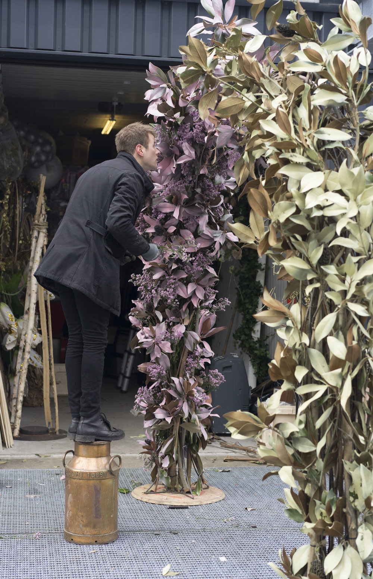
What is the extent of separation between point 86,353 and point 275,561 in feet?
3.99

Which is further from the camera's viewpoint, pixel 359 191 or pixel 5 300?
pixel 5 300

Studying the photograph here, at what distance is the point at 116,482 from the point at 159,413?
1.84 feet

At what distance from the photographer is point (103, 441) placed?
2.68 metres

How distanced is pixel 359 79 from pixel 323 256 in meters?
2.91

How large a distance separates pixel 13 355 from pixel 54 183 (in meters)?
2.21

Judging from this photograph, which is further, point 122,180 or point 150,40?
point 150,40

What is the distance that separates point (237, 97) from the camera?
1.60 metres

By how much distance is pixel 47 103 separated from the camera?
6590 mm

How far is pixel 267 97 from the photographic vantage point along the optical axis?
1.53m

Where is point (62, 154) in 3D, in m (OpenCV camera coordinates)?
(-1.82, -1.97, 8.45)

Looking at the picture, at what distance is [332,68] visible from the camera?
4.38 feet

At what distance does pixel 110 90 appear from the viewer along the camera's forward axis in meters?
5.76

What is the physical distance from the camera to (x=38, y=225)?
15.9ft

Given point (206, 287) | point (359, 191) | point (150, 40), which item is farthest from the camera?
point (150, 40)

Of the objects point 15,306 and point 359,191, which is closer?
point 359,191

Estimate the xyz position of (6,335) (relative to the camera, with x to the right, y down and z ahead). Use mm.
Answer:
(-1604, 409, 5133)

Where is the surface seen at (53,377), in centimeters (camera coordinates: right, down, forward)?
(-114, 76, 493)

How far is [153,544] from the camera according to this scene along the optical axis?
2.57 metres

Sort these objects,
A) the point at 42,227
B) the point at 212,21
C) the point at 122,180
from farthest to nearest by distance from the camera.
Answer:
the point at 42,227, the point at 122,180, the point at 212,21

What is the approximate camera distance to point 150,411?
3227 millimetres

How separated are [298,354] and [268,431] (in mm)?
3349

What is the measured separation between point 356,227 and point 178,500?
7.59 feet
